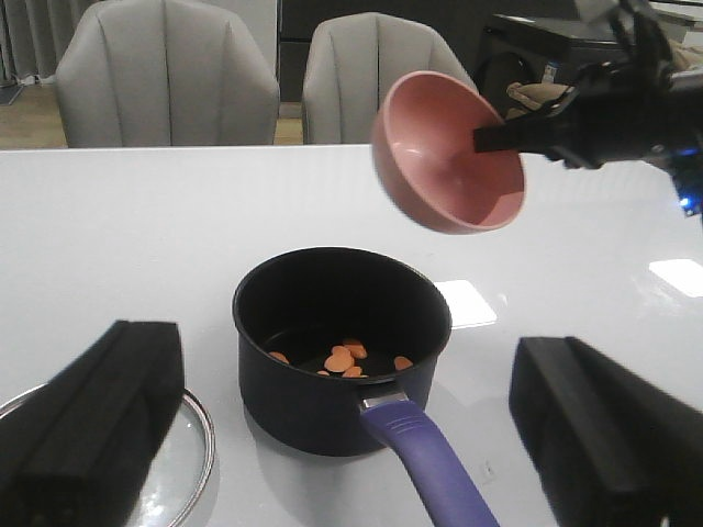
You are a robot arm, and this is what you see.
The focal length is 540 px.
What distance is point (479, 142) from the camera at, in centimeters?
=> about 44 centimeters
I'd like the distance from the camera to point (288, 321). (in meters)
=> about 0.51 meters
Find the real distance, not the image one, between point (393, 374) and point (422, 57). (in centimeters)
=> about 120 centimeters
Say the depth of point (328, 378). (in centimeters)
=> about 35 centimeters
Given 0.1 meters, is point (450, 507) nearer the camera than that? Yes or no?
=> no
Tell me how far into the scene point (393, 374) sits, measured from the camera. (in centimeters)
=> about 36 centimeters
